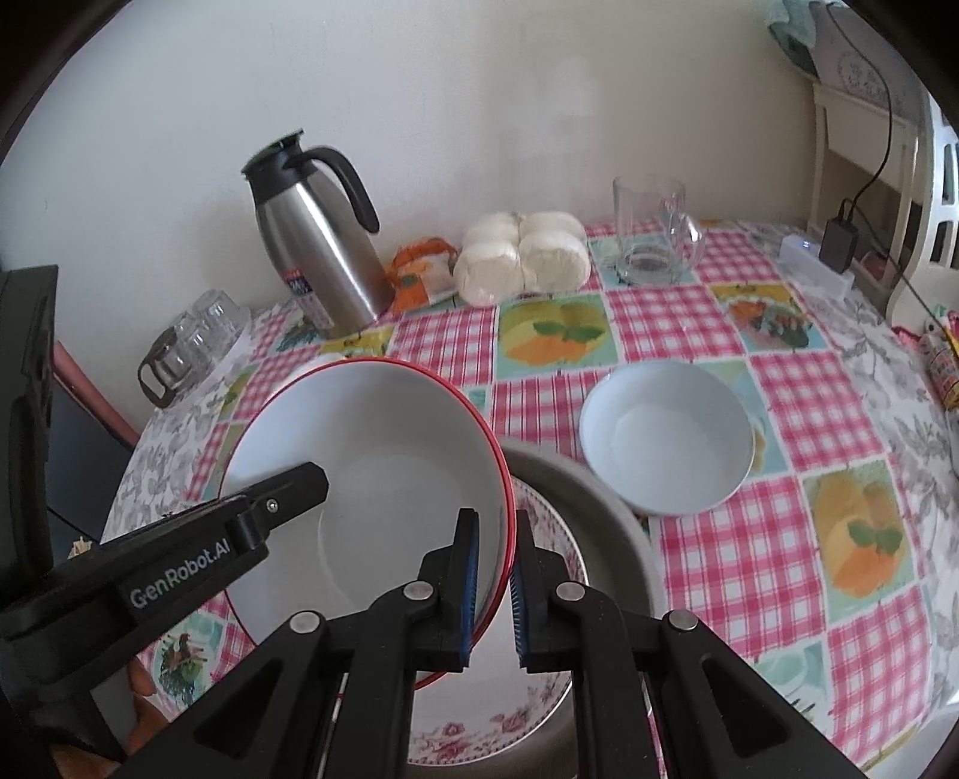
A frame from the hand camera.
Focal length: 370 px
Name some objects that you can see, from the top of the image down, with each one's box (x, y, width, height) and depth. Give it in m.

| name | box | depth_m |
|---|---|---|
| clear glass mug | [614, 174, 92, 112] | 0.324 |
| white bread bun pack | [519, 211, 68, 34] | 0.372 |
| white bread bun pack | [463, 212, 57, 36] | 0.387 |
| white bread bun pack | [518, 229, 73, 65] | 0.351 |
| orange plastic packet | [387, 237, 69, 76] | 0.417 |
| white bread bun pack | [453, 240, 71, 67] | 0.366 |
| clear glass mug | [189, 289, 56, 73] | 0.540 |
| clear glass mug | [172, 310, 46, 71] | 0.478 |
| white bowl | [579, 360, 175, 155] | 0.231 |
| white floral plate | [408, 478, 180, 288] | 0.149 |

